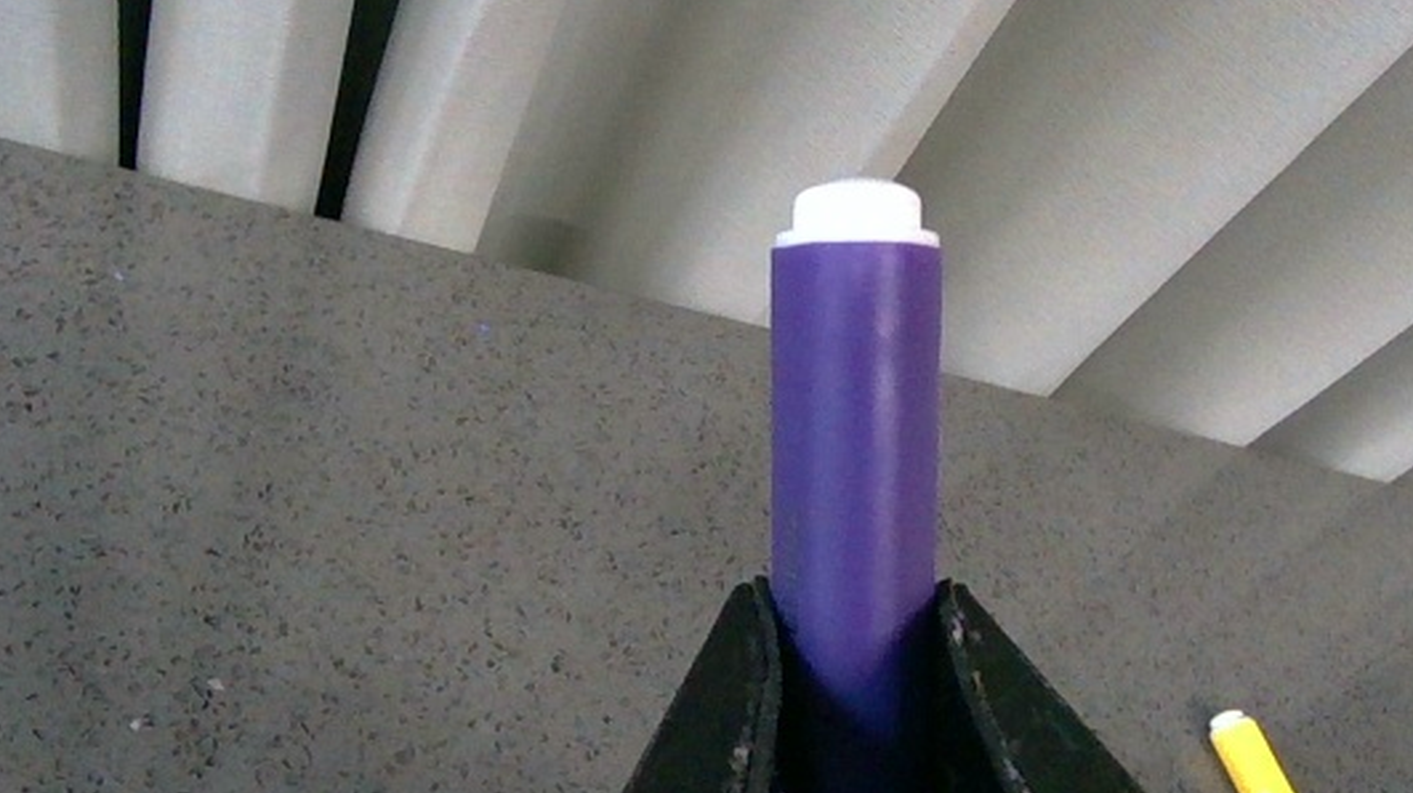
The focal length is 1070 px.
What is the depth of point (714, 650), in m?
0.087
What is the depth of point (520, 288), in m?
0.363
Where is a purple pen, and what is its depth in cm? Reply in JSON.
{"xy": [855, 323], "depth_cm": 8.7}
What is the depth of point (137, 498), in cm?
25.0
